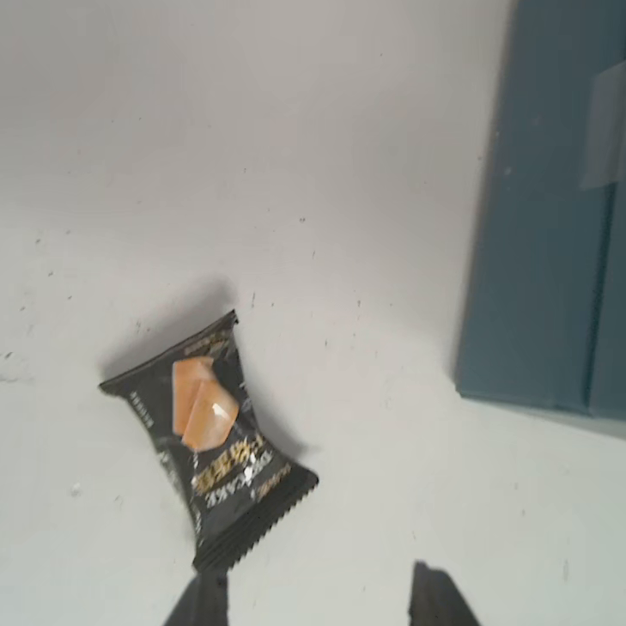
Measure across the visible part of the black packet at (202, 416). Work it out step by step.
Real size ~ 7.9 cm
Edge pixels: (167, 350), (264, 534)
Apparent size = sqrt((264 - 167)**2 + (534 - 350)**2) = 208 px
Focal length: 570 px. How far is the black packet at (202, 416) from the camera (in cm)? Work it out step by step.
Depth = focal length * real size / apparent size = 570 * 7.9 / 208 = 21.6 cm
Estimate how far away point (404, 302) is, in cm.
28.0
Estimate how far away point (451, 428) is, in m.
0.281
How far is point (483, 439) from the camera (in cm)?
28.8
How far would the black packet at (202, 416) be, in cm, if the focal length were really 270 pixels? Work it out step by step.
Depth = focal length * real size / apparent size = 270 * 7.9 / 208 = 10.3 cm
